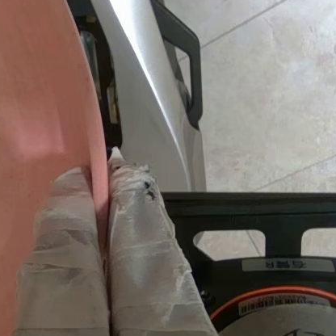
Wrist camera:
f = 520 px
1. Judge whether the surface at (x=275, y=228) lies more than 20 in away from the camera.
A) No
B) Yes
A
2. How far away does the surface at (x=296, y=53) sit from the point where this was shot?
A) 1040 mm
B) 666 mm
A
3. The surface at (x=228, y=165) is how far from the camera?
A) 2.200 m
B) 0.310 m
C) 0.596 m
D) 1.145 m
D
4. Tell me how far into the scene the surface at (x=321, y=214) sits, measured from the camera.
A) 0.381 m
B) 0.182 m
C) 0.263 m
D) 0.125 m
C
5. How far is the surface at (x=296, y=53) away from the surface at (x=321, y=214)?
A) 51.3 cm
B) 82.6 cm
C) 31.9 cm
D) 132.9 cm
B
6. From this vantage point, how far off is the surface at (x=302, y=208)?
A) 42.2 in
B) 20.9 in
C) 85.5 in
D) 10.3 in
D
